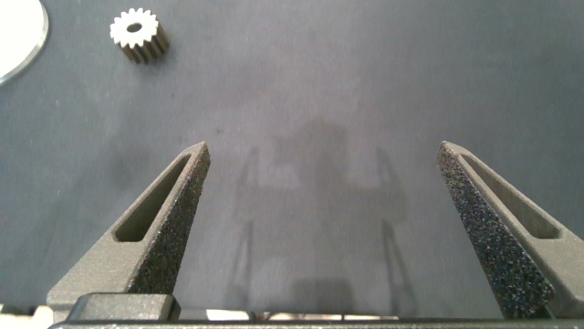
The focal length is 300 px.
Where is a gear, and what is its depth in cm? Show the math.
Location: (137, 32)
Edge pixels: (121, 49), (158, 22)
Apparent size = √((158 − 121)² + (49 − 22)²) = 46 px
Real size ≈ 4.0 cm
Distance from the camera = focal length × real size / apparent size = 300 × 4.0 / 46 = 26.1 cm
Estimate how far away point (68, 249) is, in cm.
22.0
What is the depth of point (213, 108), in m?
0.26
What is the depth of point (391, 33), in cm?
28.7
